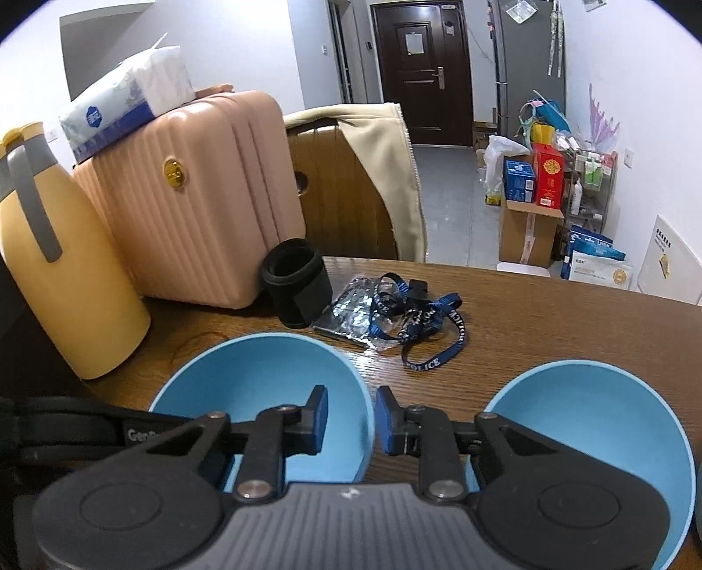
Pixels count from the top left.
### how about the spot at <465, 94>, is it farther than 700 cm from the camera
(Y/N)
N.

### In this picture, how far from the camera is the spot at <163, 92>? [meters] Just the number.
0.220

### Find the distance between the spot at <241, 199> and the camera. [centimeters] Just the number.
28.4

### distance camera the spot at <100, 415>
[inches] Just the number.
3.2

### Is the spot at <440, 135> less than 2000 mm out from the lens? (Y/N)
N.

